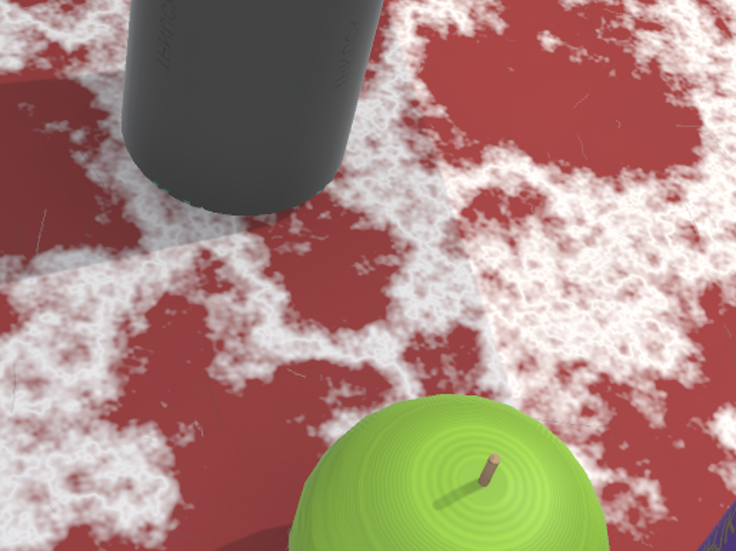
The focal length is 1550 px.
- depth to the spot at pixel 672,23: 54.5 centimeters
- the spot at pixel 672,23–the spot at pixel 233,114 distance: 19.8 centimeters
- estimated 3D distance, the spot at pixel 165,510 to the spot at pixel 155,123: 10.8 centimeters
